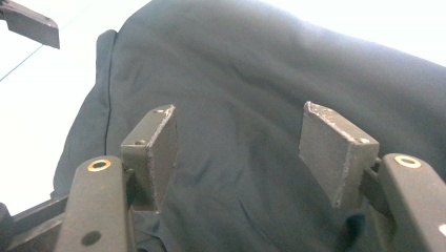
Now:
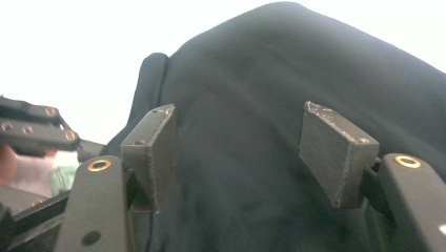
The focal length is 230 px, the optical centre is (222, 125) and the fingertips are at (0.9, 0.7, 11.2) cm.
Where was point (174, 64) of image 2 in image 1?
[124, 39]
